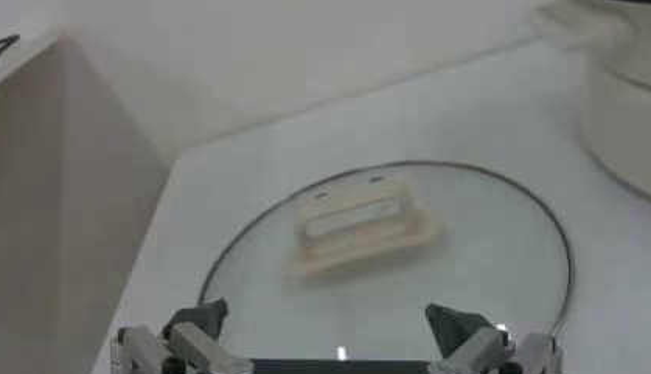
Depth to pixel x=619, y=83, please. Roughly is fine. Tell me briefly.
Its depth is about 34 cm.
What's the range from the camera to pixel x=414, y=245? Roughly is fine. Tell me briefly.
I'd say 36 cm.
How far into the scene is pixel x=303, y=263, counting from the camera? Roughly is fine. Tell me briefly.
Pixel x=303, y=263 sits about 37 cm away.
